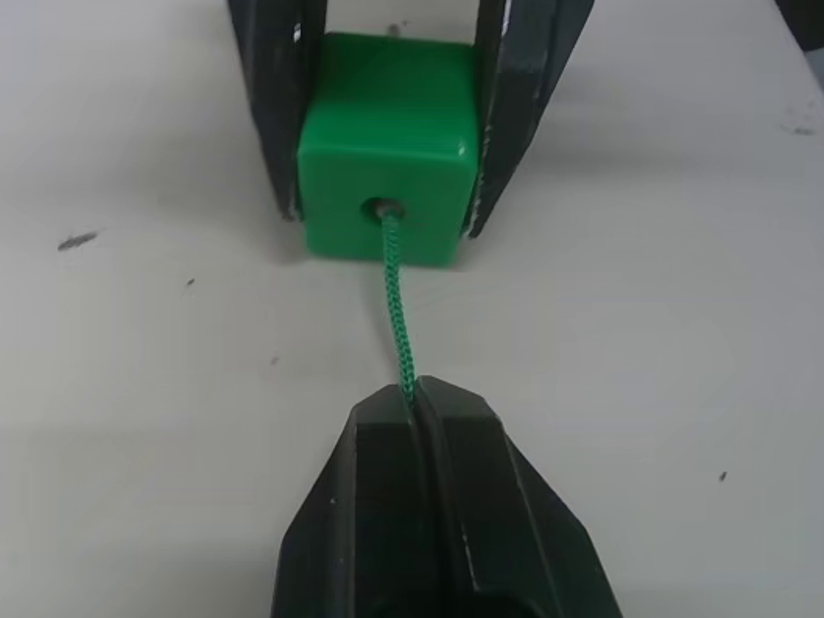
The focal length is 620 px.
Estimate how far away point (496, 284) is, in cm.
11.3
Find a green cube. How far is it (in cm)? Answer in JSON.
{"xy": [390, 133], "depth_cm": 9.3}
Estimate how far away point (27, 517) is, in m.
0.091
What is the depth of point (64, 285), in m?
0.114
